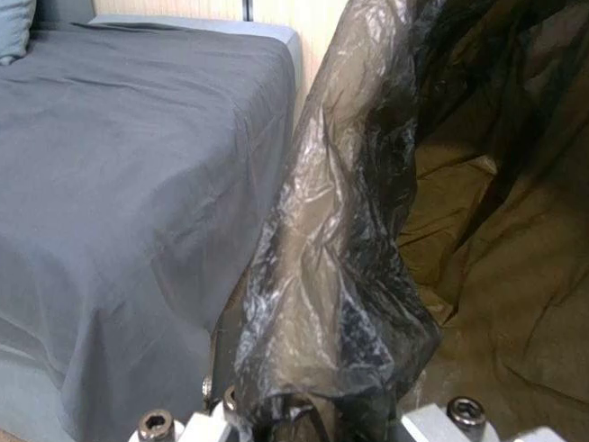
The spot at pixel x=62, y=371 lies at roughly 15.6 inches from the camera.
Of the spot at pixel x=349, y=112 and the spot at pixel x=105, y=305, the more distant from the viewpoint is the spot at pixel x=105, y=305.
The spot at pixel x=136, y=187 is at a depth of 19.1 inches.
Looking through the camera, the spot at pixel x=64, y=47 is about 35.0 inches away.
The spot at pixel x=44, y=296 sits 15.5 inches from the camera.
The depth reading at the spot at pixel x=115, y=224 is 17.0 inches.
